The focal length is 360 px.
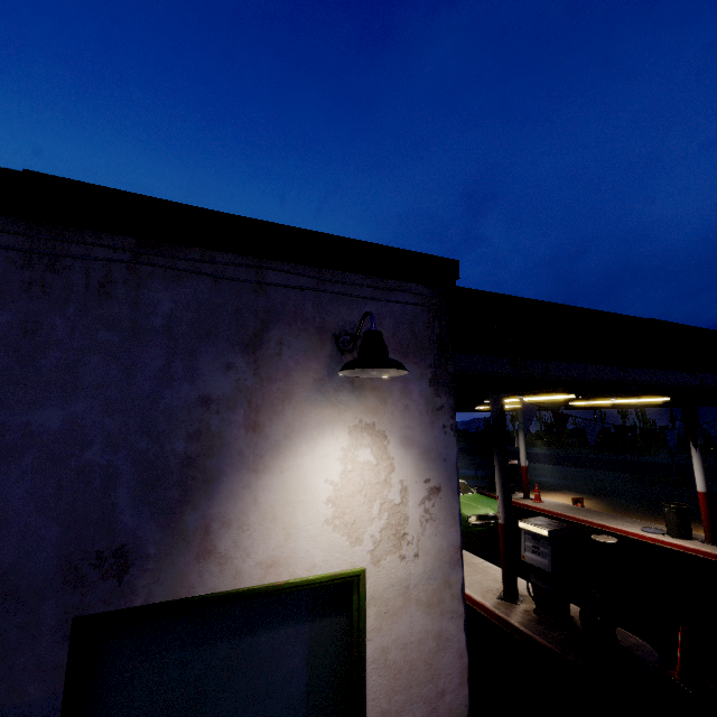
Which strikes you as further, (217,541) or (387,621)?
(387,621)

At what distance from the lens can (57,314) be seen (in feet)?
7.05

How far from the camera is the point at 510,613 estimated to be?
251 inches

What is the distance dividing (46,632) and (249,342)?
75.6 inches

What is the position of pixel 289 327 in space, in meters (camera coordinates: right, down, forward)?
(-0.52, -0.23, 2.69)

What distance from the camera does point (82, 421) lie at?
2.11 meters

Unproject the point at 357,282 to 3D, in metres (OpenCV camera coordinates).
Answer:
(0.00, -0.63, 2.98)

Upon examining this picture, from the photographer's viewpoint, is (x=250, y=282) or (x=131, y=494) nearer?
(x=131, y=494)

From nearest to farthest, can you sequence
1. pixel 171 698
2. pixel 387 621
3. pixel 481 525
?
pixel 171 698
pixel 387 621
pixel 481 525

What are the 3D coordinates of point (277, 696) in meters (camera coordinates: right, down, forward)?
(-0.53, 2.19, 2.33)

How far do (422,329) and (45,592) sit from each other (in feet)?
9.77

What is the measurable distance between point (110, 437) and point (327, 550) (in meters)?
1.60

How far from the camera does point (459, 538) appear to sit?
9.75 feet

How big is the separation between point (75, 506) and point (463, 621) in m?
2.87

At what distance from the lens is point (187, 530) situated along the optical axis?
223 centimetres

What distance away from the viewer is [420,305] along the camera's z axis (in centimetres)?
316

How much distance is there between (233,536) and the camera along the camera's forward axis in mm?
2326

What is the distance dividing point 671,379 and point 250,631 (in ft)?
17.5

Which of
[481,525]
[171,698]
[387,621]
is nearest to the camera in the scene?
[171,698]

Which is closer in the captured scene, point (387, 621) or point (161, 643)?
point (161, 643)

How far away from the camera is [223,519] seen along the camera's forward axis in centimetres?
232

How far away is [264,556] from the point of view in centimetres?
238

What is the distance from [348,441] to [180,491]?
3.82 ft
